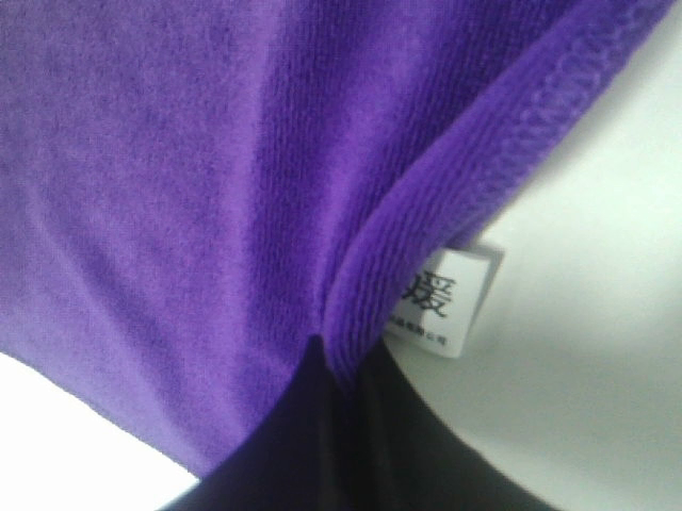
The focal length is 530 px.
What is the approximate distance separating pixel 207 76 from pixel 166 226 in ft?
0.13

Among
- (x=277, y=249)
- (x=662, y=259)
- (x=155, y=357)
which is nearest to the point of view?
(x=662, y=259)

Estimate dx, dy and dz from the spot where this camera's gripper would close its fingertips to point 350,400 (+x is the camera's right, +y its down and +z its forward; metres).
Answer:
(0.001, -0.001, -0.022)

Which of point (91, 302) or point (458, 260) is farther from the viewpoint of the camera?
point (91, 302)

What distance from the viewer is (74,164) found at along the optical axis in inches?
5.66

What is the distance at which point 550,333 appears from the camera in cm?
9.3

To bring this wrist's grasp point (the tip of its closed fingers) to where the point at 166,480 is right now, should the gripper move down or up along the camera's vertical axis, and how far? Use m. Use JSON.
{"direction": "down", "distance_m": 0.050}

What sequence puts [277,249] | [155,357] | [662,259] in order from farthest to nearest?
[155,357], [277,249], [662,259]

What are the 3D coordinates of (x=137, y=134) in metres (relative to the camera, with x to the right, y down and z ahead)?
(-0.049, -0.025, 0.129)

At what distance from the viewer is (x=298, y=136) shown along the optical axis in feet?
0.35

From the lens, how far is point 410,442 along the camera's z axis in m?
0.08

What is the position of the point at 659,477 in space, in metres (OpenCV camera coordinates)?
(0.054, 0.041, 0.092)

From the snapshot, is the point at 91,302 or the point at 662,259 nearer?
the point at 662,259

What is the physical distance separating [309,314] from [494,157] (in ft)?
0.17

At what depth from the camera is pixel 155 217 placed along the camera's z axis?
135 mm

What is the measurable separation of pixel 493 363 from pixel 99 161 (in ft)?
0.35

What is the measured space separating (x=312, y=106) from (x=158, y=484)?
0.483 feet

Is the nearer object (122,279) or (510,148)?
(510,148)

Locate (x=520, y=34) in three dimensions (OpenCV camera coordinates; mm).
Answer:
(28, -32, 85)

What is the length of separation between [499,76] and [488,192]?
0.02m

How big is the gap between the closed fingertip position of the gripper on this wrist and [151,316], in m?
0.06

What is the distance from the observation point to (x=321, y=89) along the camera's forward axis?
10.1 centimetres

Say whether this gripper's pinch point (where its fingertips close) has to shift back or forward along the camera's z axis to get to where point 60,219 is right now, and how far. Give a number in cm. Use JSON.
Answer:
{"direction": "forward", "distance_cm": 3.5}

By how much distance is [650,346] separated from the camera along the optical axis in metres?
0.09

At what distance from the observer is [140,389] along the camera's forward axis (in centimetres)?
15.8

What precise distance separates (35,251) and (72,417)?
0.07 meters

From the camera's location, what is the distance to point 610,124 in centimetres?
8.1
